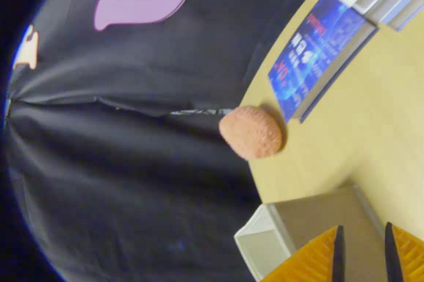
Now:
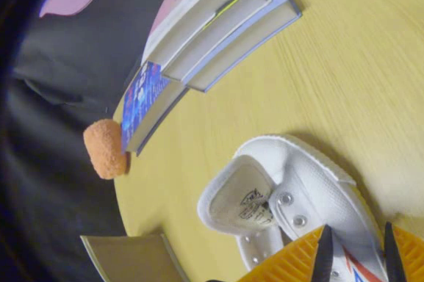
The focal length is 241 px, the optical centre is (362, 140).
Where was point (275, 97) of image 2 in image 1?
out of view
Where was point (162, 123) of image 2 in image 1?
[344, 71]
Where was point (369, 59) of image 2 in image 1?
out of view
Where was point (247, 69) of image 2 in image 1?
out of view
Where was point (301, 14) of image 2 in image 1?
out of view
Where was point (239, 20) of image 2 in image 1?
out of view
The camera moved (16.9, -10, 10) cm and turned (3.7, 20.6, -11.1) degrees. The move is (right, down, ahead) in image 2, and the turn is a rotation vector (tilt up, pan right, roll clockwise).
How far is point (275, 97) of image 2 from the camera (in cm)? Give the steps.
Same point in image 1: out of view, so can't triangulate
Estimated depth: about 21.3 cm
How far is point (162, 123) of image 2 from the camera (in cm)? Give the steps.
Same point in image 1: (344, 71)
Lens distortion: too large to triangulate
Estimated depth: about 28.6 cm
